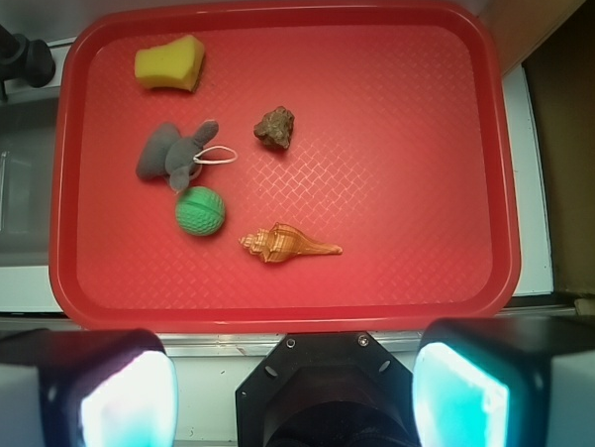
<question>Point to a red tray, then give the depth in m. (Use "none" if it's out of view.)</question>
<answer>397,108, 0.303 m</answer>
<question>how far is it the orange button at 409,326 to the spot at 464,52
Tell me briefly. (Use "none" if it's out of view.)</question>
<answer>none</answer>
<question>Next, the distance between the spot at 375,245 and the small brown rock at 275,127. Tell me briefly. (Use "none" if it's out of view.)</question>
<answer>Close to 0.132 m.</answer>
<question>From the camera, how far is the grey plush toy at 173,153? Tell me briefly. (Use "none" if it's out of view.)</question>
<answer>That's 0.254 m.</answer>
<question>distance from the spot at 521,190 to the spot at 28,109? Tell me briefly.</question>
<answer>That's roughly 0.487 m.</answer>
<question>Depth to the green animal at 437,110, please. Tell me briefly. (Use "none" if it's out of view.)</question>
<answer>none</answer>
